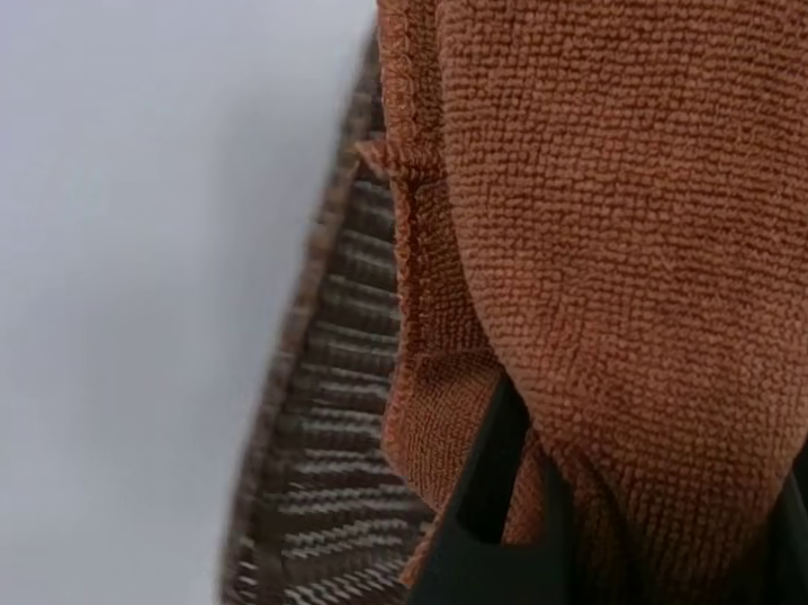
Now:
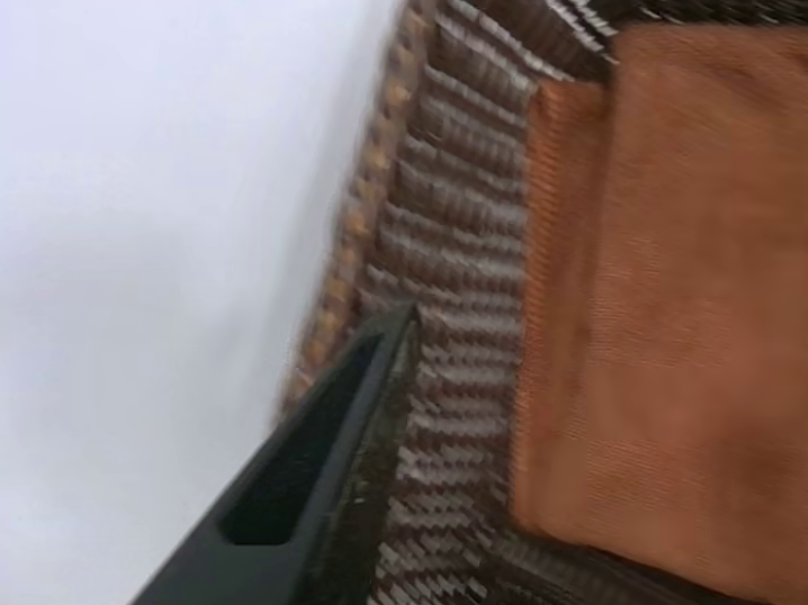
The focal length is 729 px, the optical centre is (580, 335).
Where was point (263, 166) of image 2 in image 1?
[269, 200]
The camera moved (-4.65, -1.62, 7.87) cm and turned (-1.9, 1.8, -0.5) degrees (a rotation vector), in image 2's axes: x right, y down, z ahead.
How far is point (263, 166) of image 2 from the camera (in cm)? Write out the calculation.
Match in image 1: (269, 200)
Lens distortion: small
Corrected for the turn = (269, 200) rotated by (1.9, -1.8, 0.5) degrees = (241, 170)
Disparity in x = 241 - 263 = -22 px
Pixels from centre = 241 - 580 = -339 px
Depth = (focal length * move right - pixels from centre * move ahead) / disparity = (729 * (-4.65) - (-339) * 7.87) / (-22) = (-3389.85 - (-2667.93)) / (-22) = -721.92 / (-22) = 32.8 cm
